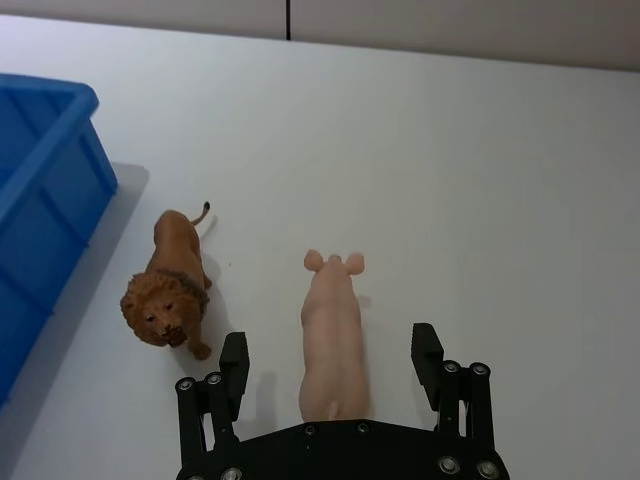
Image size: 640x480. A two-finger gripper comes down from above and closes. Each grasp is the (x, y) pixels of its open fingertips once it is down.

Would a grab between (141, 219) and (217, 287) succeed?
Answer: No

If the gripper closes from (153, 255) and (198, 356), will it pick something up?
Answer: No

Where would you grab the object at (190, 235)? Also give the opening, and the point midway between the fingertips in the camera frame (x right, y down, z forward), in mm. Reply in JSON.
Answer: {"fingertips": [[121, 271], [241, 283]], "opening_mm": 60, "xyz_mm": [-68, 18, 195]}

